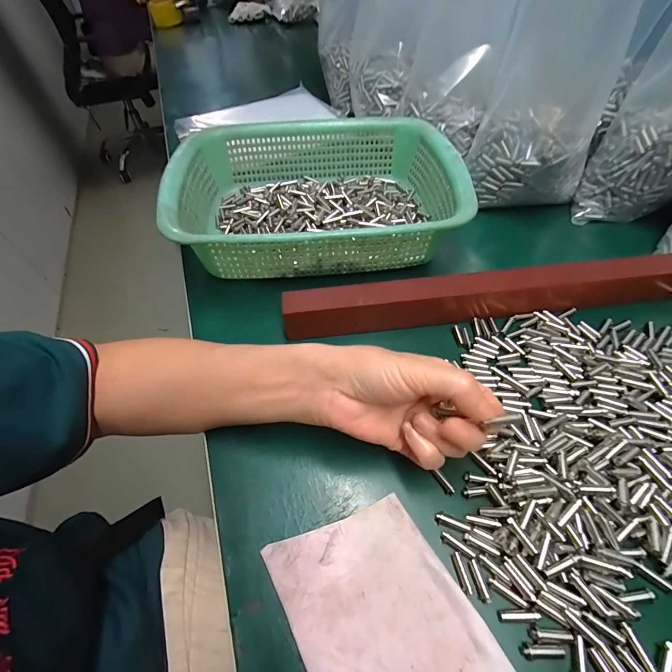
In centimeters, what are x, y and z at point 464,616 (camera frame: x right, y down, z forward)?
(7.1, 15.4, 19.6)

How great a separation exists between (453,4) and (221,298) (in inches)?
15.67

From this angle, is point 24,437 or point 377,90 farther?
point 377,90

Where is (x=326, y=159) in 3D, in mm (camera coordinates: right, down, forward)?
(-12, -229, 461)

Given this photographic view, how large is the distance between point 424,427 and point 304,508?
0.098 metres

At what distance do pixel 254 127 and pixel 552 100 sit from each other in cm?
34.2

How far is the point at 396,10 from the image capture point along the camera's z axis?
0.502m

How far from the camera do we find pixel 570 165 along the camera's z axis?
1.263 ft

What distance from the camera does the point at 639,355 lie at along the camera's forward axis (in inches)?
11.74

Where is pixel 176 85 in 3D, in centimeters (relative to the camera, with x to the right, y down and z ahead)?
(-34.5, -54.3, 77.2)

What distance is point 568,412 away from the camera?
266 mm

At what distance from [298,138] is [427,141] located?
0.510ft

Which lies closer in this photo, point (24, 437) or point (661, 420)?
point (24, 437)

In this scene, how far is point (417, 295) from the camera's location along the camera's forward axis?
0.304 m

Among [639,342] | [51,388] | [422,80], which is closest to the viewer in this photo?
[51,388]

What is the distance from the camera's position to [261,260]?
13.32 inches

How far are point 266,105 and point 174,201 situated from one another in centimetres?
37.7

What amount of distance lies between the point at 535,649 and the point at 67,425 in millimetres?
294

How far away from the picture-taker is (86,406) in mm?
238

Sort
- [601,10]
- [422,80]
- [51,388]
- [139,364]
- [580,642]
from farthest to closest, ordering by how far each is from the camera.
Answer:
[422,80], [601,10], [139,364], [51,388], [580,642]

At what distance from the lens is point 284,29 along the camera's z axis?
107.9 cm

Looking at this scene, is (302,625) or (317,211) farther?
(317,211)

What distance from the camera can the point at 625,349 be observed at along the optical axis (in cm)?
30.2
